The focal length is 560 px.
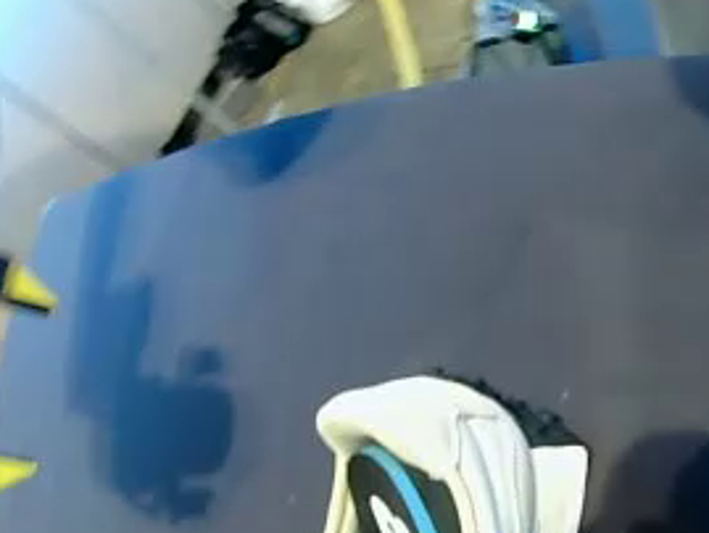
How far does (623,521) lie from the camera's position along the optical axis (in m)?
0.21

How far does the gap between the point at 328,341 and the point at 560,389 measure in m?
0.16

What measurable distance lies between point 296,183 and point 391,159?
0.304ft

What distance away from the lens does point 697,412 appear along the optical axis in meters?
0.21

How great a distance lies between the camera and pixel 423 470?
17.7cm

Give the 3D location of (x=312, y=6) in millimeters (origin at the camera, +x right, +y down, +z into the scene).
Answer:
(-236, -1060, 2138)

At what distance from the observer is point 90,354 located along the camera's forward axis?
57.1cm

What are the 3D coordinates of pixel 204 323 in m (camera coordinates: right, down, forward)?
(-0.127, 0.043, 0.455)

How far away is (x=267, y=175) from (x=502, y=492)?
1.215 feet

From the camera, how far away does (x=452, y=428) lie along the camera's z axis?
18.3cm

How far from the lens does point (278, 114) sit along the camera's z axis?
204.8 cm

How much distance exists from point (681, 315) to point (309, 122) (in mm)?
352

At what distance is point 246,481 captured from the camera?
1.181 ft

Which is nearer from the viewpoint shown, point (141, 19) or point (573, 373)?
point (573, 373)

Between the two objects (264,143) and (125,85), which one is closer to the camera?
(264,143)

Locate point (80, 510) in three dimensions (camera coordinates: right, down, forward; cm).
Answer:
(-30.3, 22.9, 49.0)

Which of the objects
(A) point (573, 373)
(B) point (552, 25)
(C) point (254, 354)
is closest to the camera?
(A) point (573, 373)

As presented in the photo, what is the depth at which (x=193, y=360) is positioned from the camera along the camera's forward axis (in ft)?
1.46

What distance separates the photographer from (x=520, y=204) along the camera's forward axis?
1.047 ft

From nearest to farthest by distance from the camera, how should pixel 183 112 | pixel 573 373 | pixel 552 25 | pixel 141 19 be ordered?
1. pixel 573 373
2. pixel 552 25
3. pixel 141 19
4. pixel 183 112

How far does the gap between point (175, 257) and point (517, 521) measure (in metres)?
0.43

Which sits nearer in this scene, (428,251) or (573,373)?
(573,373)

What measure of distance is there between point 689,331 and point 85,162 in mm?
2224
